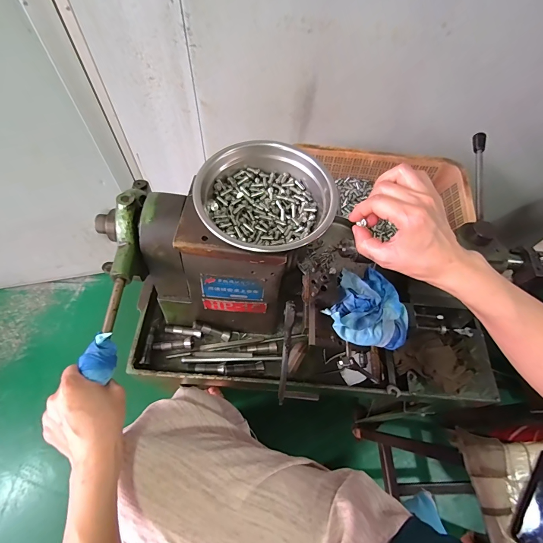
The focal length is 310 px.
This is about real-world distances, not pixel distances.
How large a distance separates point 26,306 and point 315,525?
4.950ft

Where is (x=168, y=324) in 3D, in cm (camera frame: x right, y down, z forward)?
(-20.8, 10.8, 63.0)

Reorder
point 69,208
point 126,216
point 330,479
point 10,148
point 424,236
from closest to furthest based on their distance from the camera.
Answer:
1. point 424,236
2. point 330,479
3. point 126,216
4. point 10,148
5. point 69,208

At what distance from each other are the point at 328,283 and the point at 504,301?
0.663 ft

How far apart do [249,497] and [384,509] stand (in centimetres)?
17.1

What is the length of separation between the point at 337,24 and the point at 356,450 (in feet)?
4.16

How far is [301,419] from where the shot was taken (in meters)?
1.18

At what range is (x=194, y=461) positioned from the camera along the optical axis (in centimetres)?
34.3

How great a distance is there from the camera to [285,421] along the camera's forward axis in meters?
1.18

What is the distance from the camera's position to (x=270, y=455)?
38.7 centimetres

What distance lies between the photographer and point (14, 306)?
52.93 inches

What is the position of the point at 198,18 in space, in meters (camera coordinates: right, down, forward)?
(-0.138, -0.478, 0.587)

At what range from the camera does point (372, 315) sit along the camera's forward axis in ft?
1.39

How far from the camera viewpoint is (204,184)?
371 millimetres

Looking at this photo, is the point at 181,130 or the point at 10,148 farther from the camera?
the point at 10,148

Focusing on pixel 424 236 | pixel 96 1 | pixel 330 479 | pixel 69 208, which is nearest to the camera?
pixel 424 236

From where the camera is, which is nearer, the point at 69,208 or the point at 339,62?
the point at 339,62

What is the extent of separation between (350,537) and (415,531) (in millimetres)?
93

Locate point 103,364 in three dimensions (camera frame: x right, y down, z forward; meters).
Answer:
(-0.192, 0.106, 0.354)

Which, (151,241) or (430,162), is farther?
(430,162)

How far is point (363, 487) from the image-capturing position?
37.9 cm

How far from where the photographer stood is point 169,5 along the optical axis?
1.868 ft

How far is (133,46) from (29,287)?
1.23 metres
